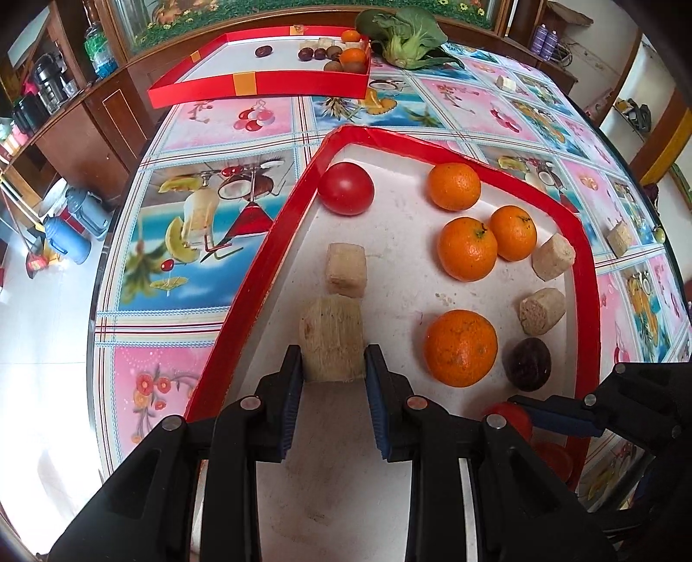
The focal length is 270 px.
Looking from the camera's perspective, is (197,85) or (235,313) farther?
(197,85)

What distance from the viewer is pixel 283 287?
14.1 cm

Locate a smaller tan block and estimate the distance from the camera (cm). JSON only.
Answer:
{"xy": [346, 268], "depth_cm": 12.1}

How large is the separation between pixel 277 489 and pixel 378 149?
0.697ft

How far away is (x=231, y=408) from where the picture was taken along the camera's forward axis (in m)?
0.074

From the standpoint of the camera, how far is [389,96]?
0.759 ft

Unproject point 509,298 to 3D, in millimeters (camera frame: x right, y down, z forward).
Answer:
(109, 9, 138)

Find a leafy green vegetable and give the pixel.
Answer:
(406, 36)

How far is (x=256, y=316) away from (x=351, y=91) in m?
0.236

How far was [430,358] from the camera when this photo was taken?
4.22 inches

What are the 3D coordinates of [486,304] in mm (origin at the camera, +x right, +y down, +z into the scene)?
(89, 12, 137)

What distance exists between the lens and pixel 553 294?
11.4cm

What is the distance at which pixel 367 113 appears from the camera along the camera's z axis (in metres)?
0.214

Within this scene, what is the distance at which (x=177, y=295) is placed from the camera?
0.139 metres

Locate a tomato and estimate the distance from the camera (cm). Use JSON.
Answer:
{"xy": [346, 187], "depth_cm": 14.0}

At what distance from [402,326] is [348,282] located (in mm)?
38

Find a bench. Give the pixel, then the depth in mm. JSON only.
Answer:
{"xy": [207, 215], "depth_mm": 163}

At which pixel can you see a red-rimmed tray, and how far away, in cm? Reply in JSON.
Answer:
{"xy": [277, 241], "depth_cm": 12.7}

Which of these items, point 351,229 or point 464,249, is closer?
point 464,249

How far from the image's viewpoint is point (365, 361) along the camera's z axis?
10.9 centimetres

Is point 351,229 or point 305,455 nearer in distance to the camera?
point 305,455

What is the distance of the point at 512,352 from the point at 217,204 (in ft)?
0.671
